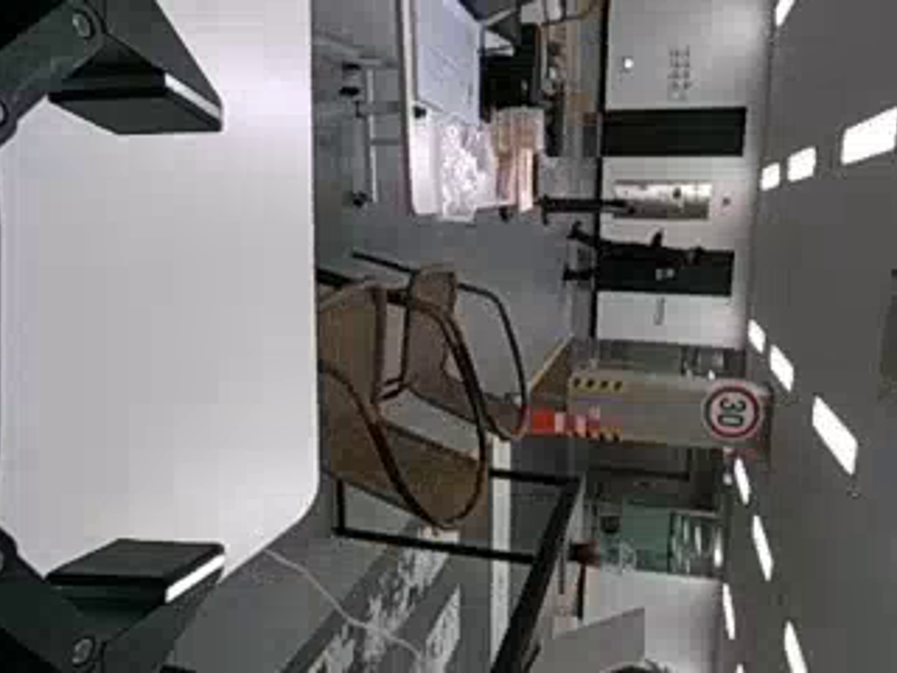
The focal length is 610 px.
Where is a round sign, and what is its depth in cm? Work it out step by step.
Location: (733, 402)
Opposite edges: (704, 412), (761, 412)
Span in the image = 761 - 704 = 57 px
Real span: about 41.9 cm
Depth = focal length * real span / span in the image = 610 * 41.9 / 57 = 448.4 cm
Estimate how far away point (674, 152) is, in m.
8.700
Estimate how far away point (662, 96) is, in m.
8.524
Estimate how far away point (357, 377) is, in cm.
161.2
